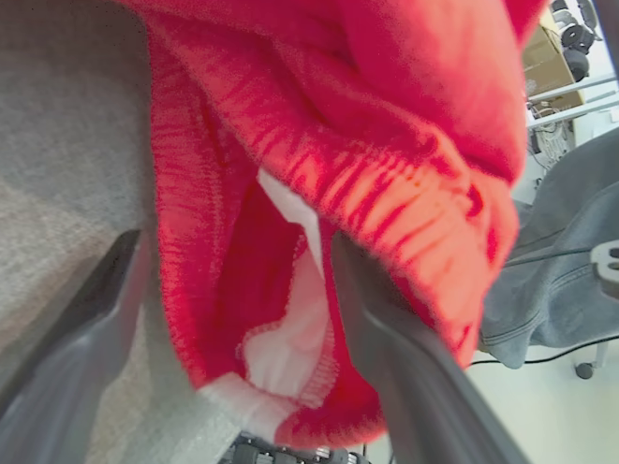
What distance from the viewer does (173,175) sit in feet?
0.398

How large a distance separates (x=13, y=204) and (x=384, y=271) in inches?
3.20

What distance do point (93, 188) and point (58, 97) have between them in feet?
0.080

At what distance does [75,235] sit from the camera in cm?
10.6

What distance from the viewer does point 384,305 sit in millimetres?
86

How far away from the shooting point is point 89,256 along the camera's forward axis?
10.8 centimetres

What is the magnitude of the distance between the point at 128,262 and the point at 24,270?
0.029m

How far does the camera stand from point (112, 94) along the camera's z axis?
0.395 ft

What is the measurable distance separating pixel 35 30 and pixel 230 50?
5.4cm

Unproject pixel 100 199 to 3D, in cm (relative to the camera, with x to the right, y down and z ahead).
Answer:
(-5.5, -0.8, 11.3)

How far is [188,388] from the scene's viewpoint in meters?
0.138

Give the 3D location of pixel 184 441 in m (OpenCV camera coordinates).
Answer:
(-0.038, 0.064, 0.136)

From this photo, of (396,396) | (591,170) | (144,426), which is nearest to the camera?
(396,396)

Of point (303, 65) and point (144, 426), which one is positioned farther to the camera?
point (144, 426)

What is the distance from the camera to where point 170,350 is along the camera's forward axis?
0.133 m

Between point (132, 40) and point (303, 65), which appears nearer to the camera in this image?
point (303, 65)

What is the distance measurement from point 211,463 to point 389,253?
10.7 centimetres

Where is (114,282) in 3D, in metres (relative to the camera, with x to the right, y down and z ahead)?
(-0.037, 0.010, 0.082)

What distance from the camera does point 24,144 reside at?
0.317 ft

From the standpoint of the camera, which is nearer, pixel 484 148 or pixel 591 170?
pixel 484 148

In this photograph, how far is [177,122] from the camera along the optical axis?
12.2 centimetres

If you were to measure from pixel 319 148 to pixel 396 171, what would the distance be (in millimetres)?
15

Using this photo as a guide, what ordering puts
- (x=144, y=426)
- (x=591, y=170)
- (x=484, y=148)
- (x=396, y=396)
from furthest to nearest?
(x=591, y=170) > (x=144, y=426) > (x=484, y=148) > (x=396, y=396)
